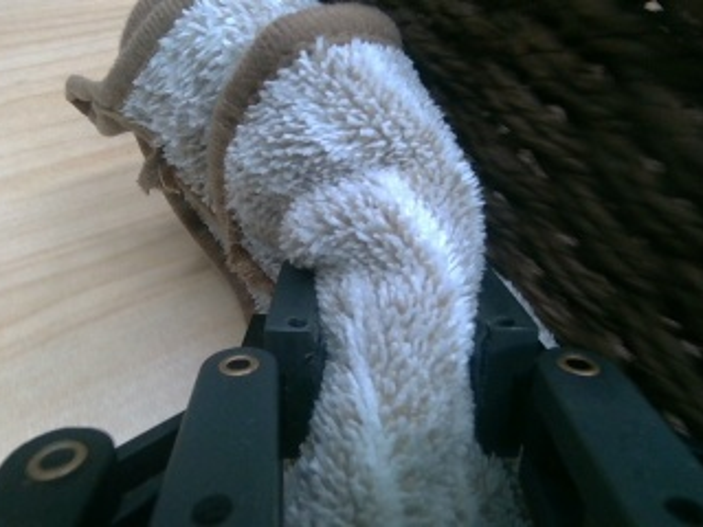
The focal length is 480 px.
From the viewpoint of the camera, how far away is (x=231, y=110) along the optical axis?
0.089 metres

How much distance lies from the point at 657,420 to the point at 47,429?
133 millimetres

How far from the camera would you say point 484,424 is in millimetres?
81

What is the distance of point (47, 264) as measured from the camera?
0.468ft

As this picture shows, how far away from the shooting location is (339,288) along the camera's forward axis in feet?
0.274

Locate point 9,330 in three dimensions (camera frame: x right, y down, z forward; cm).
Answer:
(-9.6, 1.9, 13.0)

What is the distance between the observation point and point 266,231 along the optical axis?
94 mm

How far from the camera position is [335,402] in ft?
0.255

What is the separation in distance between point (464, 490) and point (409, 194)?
5.0 centimetres

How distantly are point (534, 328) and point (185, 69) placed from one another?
0.082 meters

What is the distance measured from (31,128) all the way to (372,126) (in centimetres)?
14.9

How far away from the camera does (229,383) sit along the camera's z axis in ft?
0.221

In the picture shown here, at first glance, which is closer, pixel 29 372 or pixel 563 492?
pixel 563 492

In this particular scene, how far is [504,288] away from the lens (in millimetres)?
90

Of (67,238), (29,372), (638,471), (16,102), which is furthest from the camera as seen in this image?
(16,102)

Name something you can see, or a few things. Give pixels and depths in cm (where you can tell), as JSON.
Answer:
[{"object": "basket wall", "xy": [635, 165]}, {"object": "towel", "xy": [350, 165], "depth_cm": 8.4}]

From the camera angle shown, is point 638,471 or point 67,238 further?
point 67,238

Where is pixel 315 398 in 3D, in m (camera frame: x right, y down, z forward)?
(-0.006, 0.022, 0.079)
